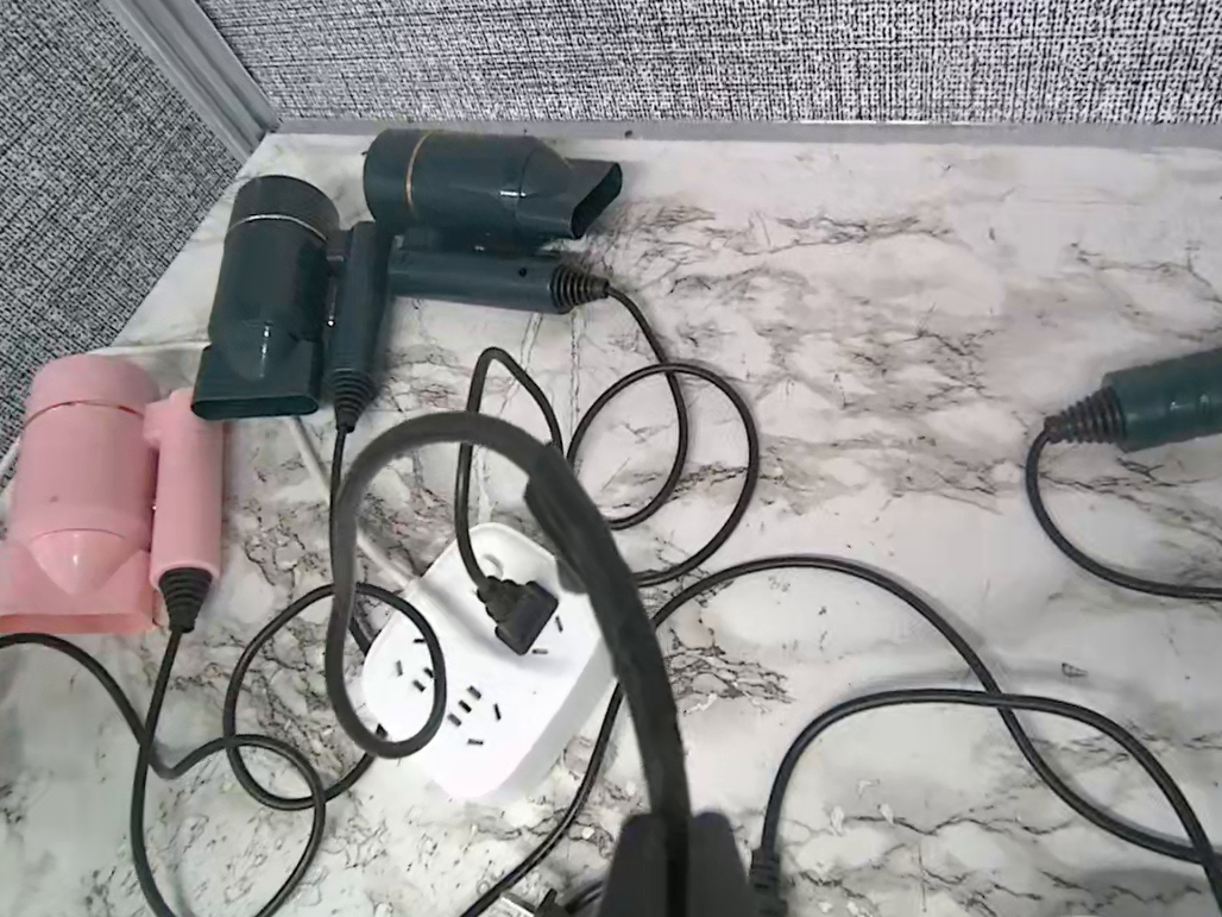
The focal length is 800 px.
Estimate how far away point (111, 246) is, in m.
0.669
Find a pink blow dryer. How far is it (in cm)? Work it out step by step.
Pixel: (117, 488)
Edge pixels: (94, 633), (144, 373)
Apparent size = sqrt((144 - 94)^2 + (633 - 373)^2) = 265 px
Real size ≈ 15.3 cm
Distance from the camera = focal length * real size / apparent size = 800 * 15.3 / 265 = 46.2 cm
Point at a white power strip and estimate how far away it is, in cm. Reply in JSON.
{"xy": [521, 701], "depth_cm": 34.2}
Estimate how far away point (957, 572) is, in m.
0.355
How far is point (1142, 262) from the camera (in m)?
0.415
